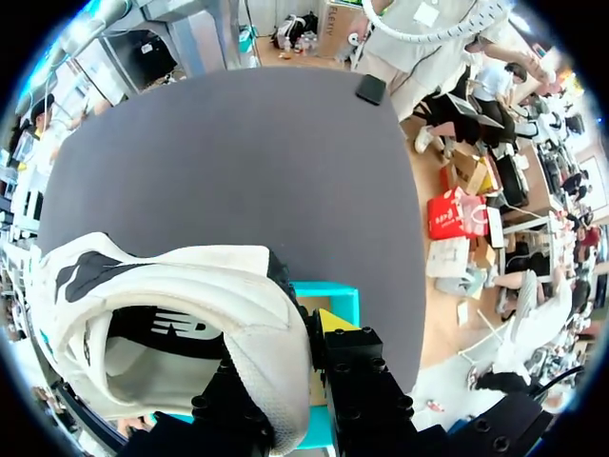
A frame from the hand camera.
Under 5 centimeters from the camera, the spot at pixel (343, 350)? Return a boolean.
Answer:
False
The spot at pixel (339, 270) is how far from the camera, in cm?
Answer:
That's 39.0 centimeters.
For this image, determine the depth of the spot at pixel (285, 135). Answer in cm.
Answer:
The spot at pixel (285, 135) sits about 43.5 centimeters away.
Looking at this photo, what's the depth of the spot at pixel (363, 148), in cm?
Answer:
Approximately 44.7 centimeters.
